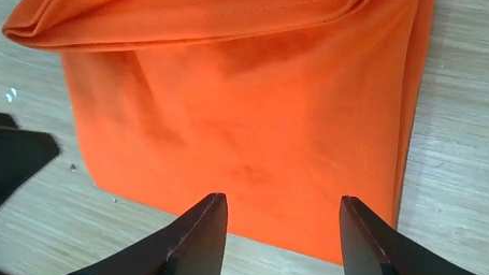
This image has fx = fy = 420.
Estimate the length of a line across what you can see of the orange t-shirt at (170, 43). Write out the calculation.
Physical span: about 21.3 cm
Opposite edges: (9, 19), (419, 82)
Span in the image = sqrt((419 - 9)^2 + (82 - 19)^2) = 415 px
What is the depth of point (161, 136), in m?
0.251
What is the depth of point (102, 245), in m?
0.358
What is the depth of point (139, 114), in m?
0.254
